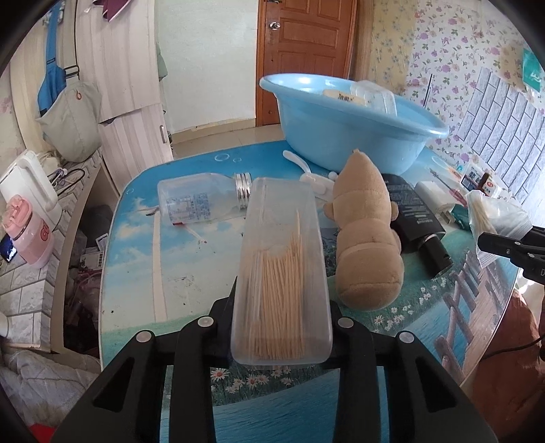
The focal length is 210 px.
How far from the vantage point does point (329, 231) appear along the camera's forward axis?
6.73 inches

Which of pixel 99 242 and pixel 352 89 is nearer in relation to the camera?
pixel 352 89

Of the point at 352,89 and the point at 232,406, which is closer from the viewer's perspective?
the point at 232,406

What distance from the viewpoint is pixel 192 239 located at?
163mm

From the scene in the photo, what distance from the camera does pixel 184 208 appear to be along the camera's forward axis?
15.8 centimetres

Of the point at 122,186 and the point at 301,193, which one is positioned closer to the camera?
the point at 301,193

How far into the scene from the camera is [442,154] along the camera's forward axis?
40.99 inches

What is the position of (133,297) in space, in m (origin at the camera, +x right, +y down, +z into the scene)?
(-0.105, 0.052, 0.124)

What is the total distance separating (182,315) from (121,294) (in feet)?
0.191

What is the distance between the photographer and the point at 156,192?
0.205m

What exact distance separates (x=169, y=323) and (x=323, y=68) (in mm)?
1951

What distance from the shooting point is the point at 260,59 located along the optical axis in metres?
1.166

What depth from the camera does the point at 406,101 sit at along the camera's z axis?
24.5cm

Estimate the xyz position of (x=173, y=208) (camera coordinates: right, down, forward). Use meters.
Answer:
(-0.082, -0.016, 0.156)

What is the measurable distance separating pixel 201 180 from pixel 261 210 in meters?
0.080

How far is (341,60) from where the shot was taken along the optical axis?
133.1 centimetres

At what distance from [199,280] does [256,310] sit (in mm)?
78

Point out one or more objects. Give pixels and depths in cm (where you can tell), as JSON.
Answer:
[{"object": "clear bottle", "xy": [198, 204]}, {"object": "tabletop", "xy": [177, 266], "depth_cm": 14.5}, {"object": "toothpick box", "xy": [281, 269], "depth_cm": 7.9}, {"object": "plush toy", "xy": [368, 235], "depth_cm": 11.4}, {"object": "basin", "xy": [341, 136], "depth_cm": 17.6}]
